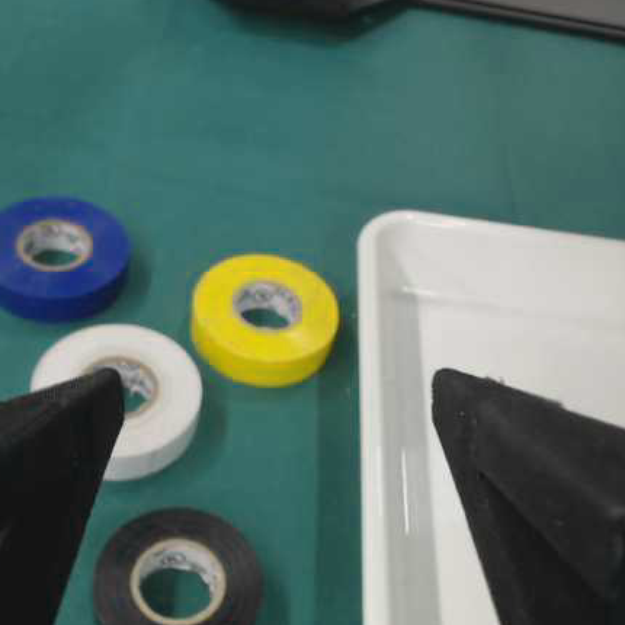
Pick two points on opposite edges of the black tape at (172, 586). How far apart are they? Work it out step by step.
Real size: about 6.3 cm
Edge pixels: (95, 586), (262, 586)
Size in the image = 262 - 95 = 167 px
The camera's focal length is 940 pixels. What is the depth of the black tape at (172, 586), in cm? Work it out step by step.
Distance = focal length * real size / size in the image = 940 * 6.3 / 167 = 35.5 cm
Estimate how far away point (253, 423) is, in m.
0.44
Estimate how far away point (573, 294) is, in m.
0.51
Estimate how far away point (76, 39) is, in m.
0.62
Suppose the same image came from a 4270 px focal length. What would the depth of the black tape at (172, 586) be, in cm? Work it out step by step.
Distance = focal length * real size / size in the image = 4270 * 6.3 / 167 = 161.1 cm
